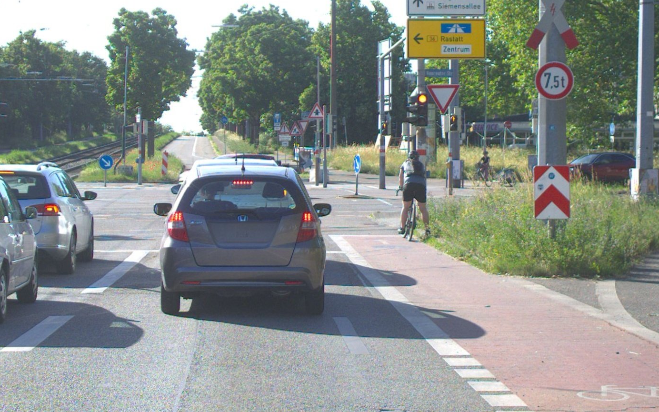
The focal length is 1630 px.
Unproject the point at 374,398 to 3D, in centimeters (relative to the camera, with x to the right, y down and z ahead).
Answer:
(30, 126, 1076)

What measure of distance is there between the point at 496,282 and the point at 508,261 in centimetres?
178

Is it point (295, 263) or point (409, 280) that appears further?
point (409, 280)

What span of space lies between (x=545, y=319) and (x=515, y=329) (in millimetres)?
1233

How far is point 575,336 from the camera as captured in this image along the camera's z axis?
48.9 feet

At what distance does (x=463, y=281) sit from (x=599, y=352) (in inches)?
304

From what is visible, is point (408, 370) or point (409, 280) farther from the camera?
point (409, 280)

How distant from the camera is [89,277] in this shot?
70.3 ft

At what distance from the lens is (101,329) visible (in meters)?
14.8

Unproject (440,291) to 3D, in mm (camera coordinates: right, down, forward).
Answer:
(1338, 1019, 19737)

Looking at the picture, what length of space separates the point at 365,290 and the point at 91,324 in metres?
5.09

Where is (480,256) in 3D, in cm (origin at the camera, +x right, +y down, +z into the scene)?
(238, 80, 2586)

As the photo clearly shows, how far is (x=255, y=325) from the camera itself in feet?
50.9

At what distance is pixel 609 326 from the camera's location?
15.9 metres

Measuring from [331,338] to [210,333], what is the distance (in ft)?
3.63

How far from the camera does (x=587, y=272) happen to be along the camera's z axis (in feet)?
73.5

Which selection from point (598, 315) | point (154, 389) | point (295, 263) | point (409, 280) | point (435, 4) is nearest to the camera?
point (154, 389)

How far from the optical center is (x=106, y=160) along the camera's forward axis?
7752 cm

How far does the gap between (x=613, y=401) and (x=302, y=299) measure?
6.22 meters

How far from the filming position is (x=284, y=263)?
52.8 feet

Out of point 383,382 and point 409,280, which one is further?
point 409,280

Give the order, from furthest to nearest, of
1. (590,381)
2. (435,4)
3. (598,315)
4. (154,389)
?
(435,4) > (598,315) > (590,381) > (154,389)

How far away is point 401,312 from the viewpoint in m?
17.1
